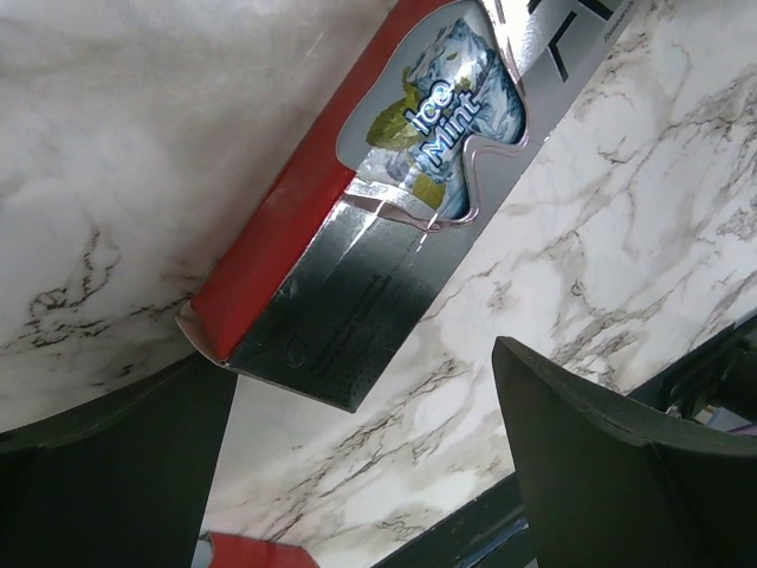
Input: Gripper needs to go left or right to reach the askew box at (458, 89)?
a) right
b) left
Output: a) right
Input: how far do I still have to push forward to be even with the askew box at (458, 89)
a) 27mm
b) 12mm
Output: a) 27mm
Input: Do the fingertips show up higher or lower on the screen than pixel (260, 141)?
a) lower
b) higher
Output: a) lower
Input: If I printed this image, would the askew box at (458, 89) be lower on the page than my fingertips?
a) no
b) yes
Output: a) no
